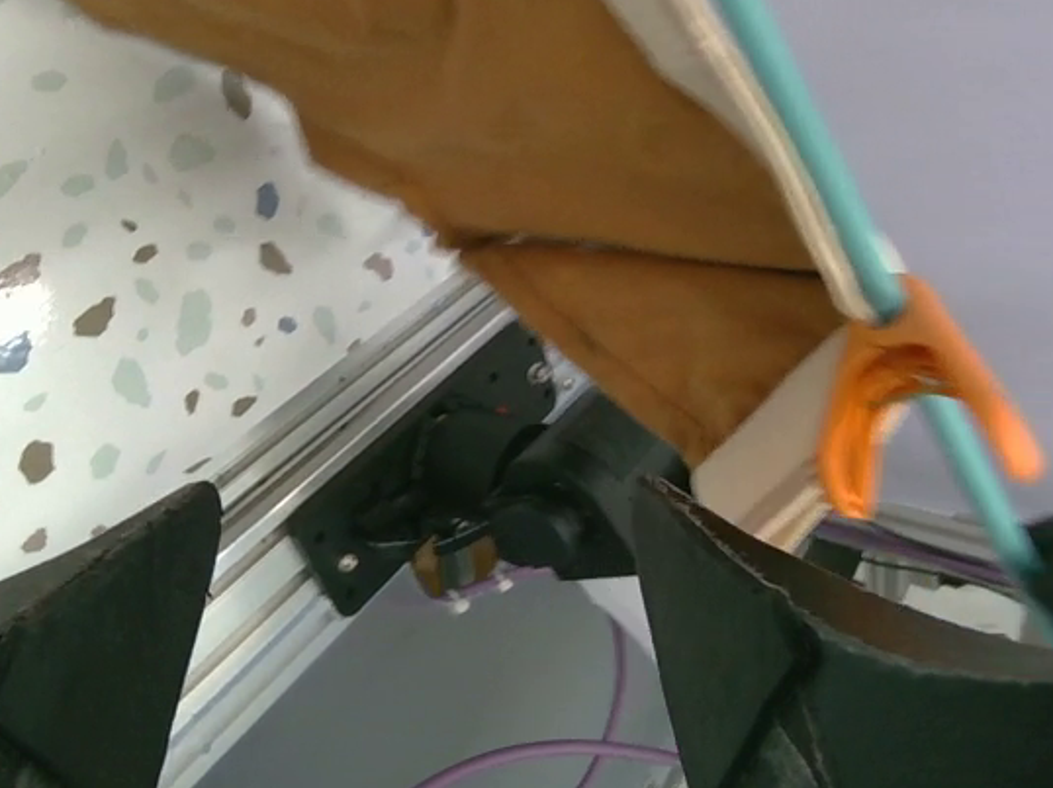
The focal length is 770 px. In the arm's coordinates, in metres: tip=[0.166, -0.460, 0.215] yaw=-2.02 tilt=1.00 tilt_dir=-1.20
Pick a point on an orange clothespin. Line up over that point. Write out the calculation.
Orange clothespin: at (918, 352)
Where the gripper would land: (49, 368)
Offset right in the picture ≈ 0.062 m
Offset up in the picture ≈ 0.028 m
Picture right, in the arm's axes = (cos(yaw), sin(yaw)) = (cos(-2.02), sin(-2.02)) = (-0.434, -0.901)
Picture up, in the arm's axes = (-sin(yaw), cos(yaw)) = (0.901, -0.434)
Move = offset right × picture right + offset up × picture up = 0.062 × (-0.434, -0.901) + 0.028 × (0.901, -0.434) = (-0.002, -0.068) m
Target = tip + move = (0.166, -0.460) + (-0.002, -0.068) = (0.164, -0.528) m
Length of the move = √((-0.002)² + (-0.068)²) = 0.068 m
Already lined up (within 0.02 m)? 0.068 ≥ 0.02, so no
